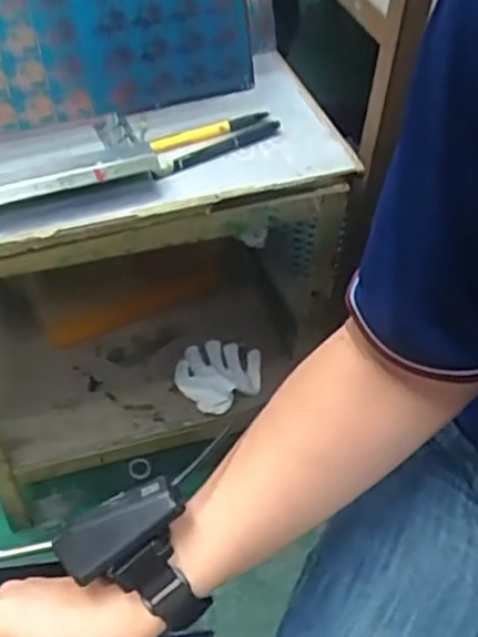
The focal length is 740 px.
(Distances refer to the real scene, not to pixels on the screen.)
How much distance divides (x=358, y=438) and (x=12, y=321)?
0.645 metres

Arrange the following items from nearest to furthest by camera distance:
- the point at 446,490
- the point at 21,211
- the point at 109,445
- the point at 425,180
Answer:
the point at 425,180 → the point at 446,490 → the point at 21,211 → the point at 109,445

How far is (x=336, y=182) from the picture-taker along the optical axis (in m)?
0.697

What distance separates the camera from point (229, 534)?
404mm

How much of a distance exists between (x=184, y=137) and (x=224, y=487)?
0.398m

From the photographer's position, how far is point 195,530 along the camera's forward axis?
15.88 inches

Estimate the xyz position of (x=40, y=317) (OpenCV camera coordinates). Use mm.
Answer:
(-257, -1, 955)

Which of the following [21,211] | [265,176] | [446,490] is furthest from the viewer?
[265,176]

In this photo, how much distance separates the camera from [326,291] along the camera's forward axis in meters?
0.779

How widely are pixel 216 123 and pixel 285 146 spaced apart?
0.070 metres

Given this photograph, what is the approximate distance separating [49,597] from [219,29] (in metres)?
0.534

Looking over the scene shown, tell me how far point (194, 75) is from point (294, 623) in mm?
501

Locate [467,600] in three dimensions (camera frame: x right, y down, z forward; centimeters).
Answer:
(13.9, 17.1, 44.2)

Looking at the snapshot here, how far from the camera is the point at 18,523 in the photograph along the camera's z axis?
96.3cm

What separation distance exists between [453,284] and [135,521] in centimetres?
19.9

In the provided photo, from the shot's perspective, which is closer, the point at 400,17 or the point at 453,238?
the point at 453,238

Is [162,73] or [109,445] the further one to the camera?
[109,445]

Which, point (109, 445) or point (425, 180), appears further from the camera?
point (109, 445)

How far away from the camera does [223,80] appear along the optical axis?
0.735 m

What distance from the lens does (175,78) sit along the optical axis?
0.712m

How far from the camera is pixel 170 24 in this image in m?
0.694

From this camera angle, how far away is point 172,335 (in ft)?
3.331

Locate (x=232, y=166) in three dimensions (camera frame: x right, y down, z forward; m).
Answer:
(-0.006, -0.140, 0.697)
